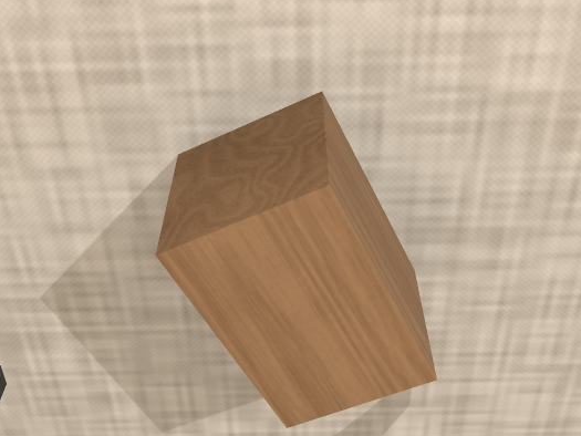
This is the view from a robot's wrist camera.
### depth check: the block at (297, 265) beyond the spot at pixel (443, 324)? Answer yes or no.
no

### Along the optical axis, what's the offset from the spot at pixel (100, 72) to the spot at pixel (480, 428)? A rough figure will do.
The additional distance from the camera to the spot at pixel (480, 428), beyond the spot at pixel (100, 72), is 54 millimetres.

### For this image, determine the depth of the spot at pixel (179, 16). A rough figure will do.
From where the picture was taken, the spot at pixel (179, 16) is about 124 millimetres away.

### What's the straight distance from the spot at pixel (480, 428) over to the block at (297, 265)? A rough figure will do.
The direct distance between the spot at pixel (480, 428) and the block at (297, 265) works out to 91 millimetres.

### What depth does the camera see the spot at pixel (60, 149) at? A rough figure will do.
The z-distance from the camera to the spot at pixel (60, 149) is 138 millimetres.

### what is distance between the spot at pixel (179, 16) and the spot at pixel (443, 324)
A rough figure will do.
The actual distance between the spot at pixel (179, 16) and the spot at pixel (443, 324) is close to 84 millimetres.

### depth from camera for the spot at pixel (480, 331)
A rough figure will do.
Along the camera's viewing axis, the spot at pixel (480, 331) is 165 millimetres out.

